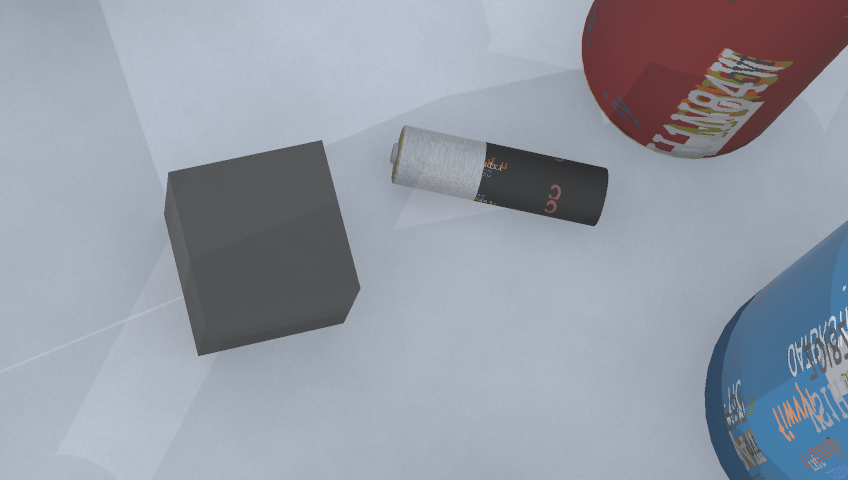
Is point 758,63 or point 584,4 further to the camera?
point 584,4

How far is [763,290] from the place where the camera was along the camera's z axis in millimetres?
502

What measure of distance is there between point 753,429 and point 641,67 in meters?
0.085

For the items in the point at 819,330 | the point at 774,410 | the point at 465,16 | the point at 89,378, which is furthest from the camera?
the point at 465,16

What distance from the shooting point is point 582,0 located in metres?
0.540

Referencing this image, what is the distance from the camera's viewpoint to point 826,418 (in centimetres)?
44.2

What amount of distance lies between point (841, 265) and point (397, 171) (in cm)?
12.3

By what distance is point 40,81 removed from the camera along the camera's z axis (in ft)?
1.687

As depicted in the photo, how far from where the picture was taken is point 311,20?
52.8 cm

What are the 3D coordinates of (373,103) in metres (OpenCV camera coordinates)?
(-0.012, -0.033, 0.525)

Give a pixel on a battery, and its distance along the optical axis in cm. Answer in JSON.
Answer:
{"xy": [499, 175], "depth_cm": 51.0}

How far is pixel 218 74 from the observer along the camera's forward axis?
521 mm

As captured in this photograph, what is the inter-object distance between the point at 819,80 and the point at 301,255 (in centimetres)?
14.9

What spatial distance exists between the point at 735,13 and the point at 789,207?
10.1cm

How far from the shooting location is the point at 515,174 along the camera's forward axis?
1.674 ft

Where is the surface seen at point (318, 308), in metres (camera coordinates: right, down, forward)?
(-0.024, 0.015, 0.485)

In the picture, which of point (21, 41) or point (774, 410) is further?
point (21, 41)

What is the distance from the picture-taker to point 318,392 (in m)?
0.505
